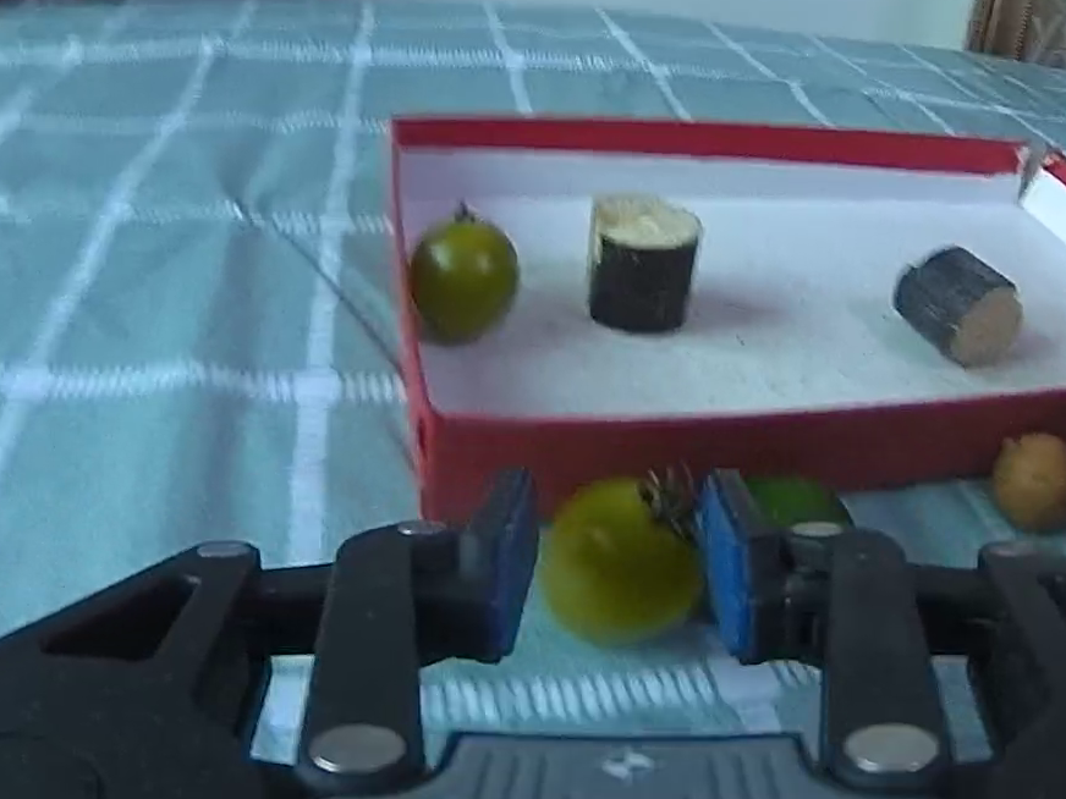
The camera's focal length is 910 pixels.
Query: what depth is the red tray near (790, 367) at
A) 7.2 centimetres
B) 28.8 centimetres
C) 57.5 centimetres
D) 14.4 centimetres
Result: B
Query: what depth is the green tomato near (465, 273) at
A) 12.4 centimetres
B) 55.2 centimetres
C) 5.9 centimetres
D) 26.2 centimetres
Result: D
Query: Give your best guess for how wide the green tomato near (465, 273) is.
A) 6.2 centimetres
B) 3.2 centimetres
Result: B
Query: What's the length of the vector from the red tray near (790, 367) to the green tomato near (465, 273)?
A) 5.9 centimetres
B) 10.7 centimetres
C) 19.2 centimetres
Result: B
